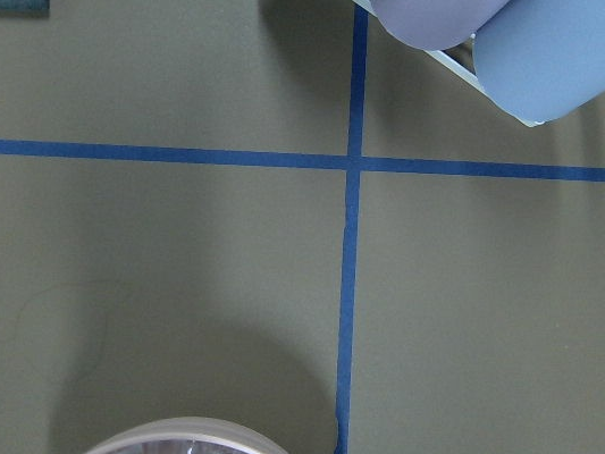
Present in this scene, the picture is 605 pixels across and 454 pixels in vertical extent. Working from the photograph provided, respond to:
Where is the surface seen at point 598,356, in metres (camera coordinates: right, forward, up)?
(0.220, 0.387, -0.096)

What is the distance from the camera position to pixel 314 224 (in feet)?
1.228

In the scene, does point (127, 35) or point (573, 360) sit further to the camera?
point (573, 360)

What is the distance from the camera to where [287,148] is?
0.371m

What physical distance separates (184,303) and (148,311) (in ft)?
0.084

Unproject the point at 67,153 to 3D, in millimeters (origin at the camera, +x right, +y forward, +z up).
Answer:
(-162, 365, 51)

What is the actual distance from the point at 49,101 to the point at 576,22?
0.327 metres

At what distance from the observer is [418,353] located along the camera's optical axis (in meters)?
0.382

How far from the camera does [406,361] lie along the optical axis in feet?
1.254

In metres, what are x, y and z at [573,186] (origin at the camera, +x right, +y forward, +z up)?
(0.199, 0.380, 0.030)

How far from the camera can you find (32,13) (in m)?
0.359

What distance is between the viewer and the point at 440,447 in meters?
0.386

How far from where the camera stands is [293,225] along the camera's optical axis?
37.4 cm

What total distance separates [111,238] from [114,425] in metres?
0.131

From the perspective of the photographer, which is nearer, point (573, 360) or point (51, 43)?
point (51, 43)

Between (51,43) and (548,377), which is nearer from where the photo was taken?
(51,43)

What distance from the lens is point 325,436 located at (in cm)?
38.3

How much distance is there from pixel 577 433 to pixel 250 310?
259 millimetres

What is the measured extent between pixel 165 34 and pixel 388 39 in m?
0.157

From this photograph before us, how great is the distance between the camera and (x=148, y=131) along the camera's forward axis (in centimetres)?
36.7

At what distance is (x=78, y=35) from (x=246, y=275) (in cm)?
20.3
